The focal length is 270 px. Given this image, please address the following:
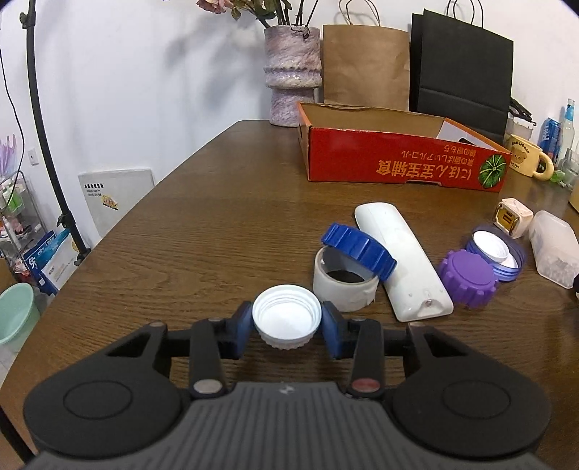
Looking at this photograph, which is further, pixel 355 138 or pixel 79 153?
pixel 79 153

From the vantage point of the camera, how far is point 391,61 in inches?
18.96

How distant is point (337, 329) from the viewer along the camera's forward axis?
10.8cm

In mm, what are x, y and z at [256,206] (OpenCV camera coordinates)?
(-33, -36, 285)

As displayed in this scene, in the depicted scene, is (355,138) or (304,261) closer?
(304,261)

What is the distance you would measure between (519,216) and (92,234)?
148.0 cm

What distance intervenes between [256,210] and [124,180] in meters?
0.829

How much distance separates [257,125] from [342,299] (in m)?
0.537

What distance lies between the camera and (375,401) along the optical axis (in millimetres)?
55

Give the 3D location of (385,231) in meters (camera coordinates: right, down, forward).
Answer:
(0.081, -0.008, 0.214)

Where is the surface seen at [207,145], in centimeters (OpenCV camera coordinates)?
(-15.2, -18.1, 47.4)

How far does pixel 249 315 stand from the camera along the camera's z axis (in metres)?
0.129

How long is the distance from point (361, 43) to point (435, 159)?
38.6 cm

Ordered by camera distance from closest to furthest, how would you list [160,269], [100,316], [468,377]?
[468,377]
[100,316]
[160,269]

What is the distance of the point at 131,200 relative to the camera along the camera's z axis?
898mm

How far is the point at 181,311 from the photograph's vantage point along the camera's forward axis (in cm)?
17.2

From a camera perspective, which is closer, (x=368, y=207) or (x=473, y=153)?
(x=368, y=207)

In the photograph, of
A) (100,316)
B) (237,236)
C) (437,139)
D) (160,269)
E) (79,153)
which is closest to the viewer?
(100,316)

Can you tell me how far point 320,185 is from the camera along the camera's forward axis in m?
0.325

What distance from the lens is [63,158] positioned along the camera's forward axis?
0.829 meters

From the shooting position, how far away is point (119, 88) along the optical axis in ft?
2.128

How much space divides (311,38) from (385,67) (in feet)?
0.592

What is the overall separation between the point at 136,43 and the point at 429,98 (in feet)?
2.715
